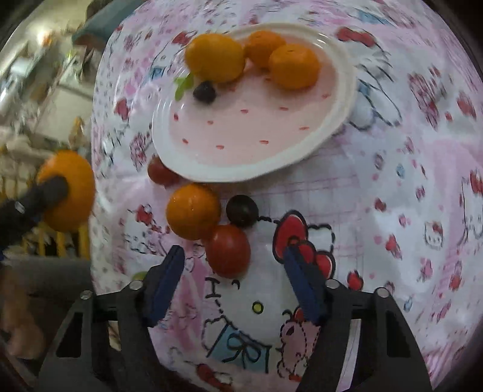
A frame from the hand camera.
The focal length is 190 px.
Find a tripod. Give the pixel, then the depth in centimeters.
I can't see the tripod here.

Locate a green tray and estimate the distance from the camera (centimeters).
No green tray in view, so I can't say.

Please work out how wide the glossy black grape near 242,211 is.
Just about 2.3 cm.

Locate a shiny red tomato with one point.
229,250

